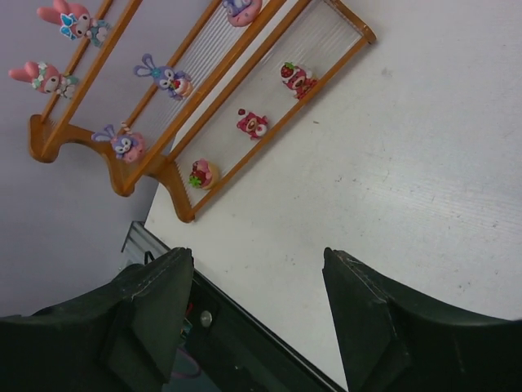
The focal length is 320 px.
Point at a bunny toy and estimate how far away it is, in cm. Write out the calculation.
Position in the image: (171, 81)
Edges: (144, 64), (190, 92)
Size in pixels = √((190 − 144)² + (92 − 64)²) = 54 px
True size ≈ 8.0 cm
Distance from the camera = focal length × true size / size in pixels = 320 × 8.0 / 54 = 47.4 cm
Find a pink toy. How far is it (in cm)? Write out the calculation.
Position in the image: (46, 79)
Edges: (37, 90), (50, 64)
Size in pixels = √((50 − 37)² + (90 − 64)²) = 29 px
True size ≈ 4.3 cm
Distance from the camera = focal length × true size / size in pixels = 320 × 4.3 / 29 = 47.4 cm
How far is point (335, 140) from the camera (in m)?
0.513
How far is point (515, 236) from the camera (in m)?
0.346
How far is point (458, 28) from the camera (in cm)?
42.3
